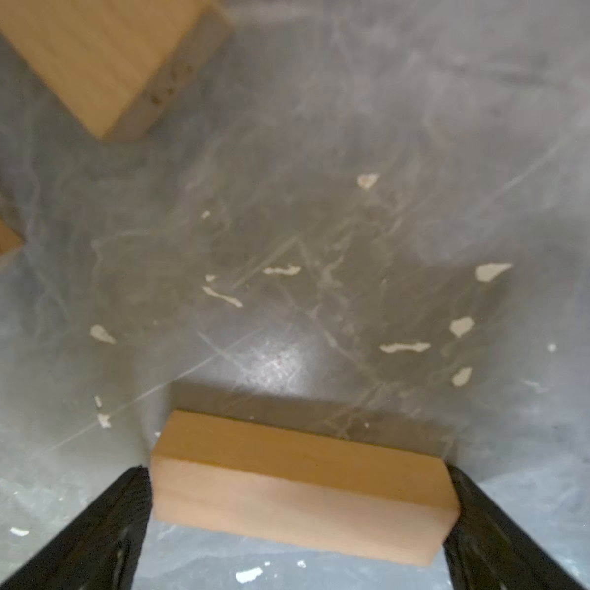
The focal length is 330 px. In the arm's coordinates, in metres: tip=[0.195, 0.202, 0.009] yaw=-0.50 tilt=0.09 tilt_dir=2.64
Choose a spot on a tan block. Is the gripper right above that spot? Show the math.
Tan block: at (302, 490)
Spot straight below the gripper: (287, 486)
Gap right in the picture ≈ 0.004 m
Gap up in the picture ≈ 0.016 m
Picture right, in the arm's axes = (cos(yaw), sin(yaw)) = (cos(-0.50), sin(-0.50)) = (0.878, -0.479)
Picture up, in the arm's axes = (-sin(yaw), cos(yaw)) = (0.479, 0.878)
Move = gap right × picture right + gap up × picture up = 0.004 × (0.878, -0.479) + 0.016 × (0.479, 0.878) = (0.011, 0.012) m
Goal = tip + move = (0.195, 0.202) + (0.011, 0.012) = (0.206, 0.214) m
Length of the move = √(0.011² + 0.012²) = 0.016 m
Lined up (within 0.02 m)? 0.016 < 0.02, so yes
